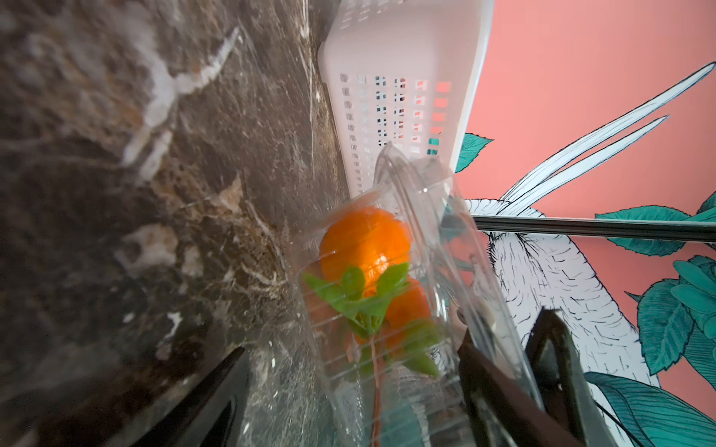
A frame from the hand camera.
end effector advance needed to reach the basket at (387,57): 139 millimetres
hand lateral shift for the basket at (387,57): right: 25 millimetres
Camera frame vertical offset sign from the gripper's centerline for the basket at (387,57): up
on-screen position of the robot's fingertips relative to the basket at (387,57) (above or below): below
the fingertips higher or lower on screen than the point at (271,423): higher
